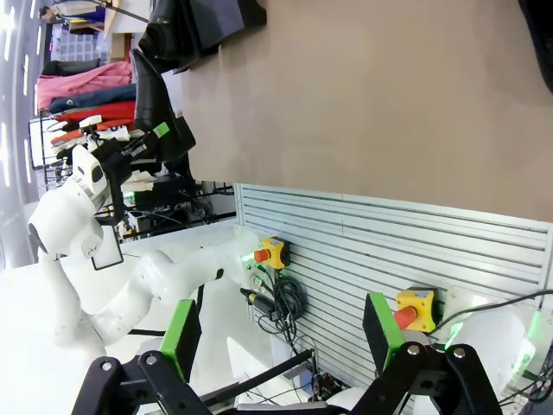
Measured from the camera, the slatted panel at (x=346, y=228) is 752 millimeters away.
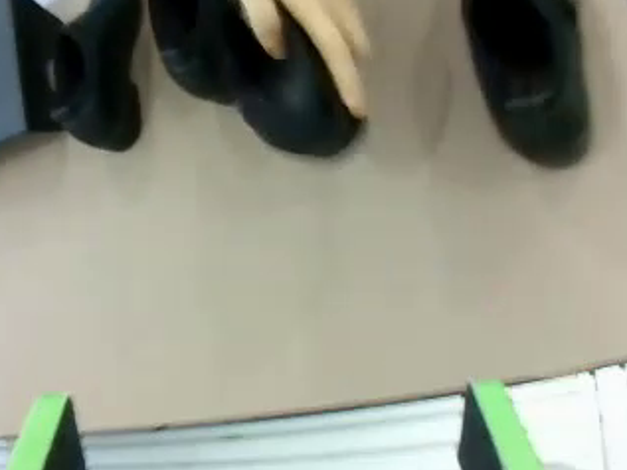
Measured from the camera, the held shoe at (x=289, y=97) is 591 millimeters away.
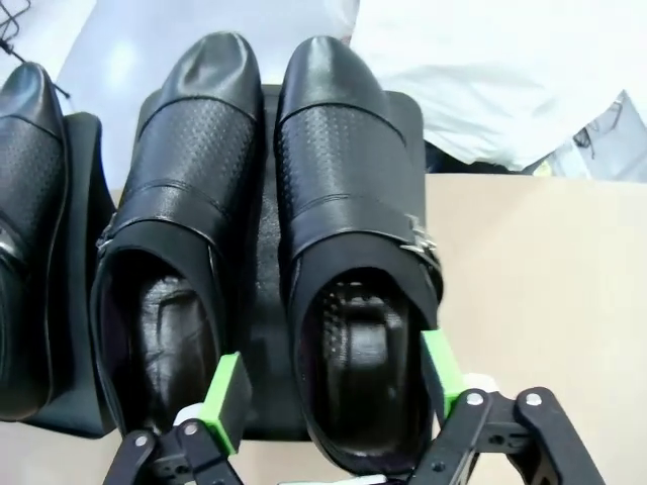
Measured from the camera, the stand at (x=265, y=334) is 236 millimeters away.
